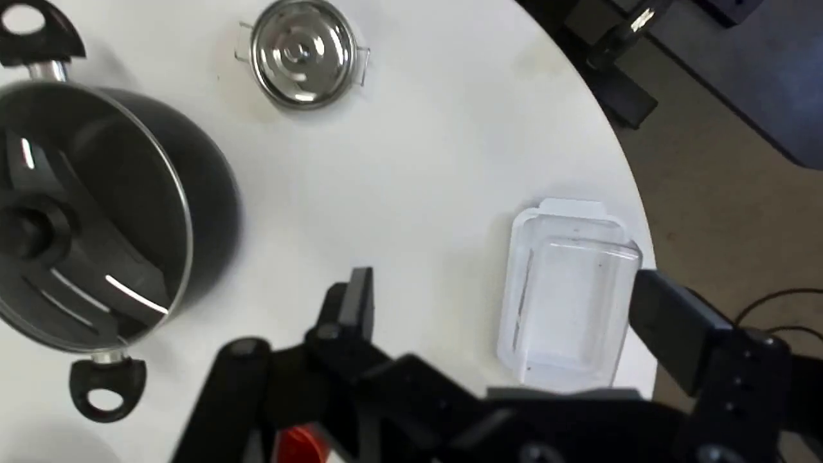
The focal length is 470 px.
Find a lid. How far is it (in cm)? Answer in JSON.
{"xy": [304, 47], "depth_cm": 43.4}
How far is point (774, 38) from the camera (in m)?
0.388
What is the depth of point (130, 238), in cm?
52.6
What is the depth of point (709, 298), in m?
1.153
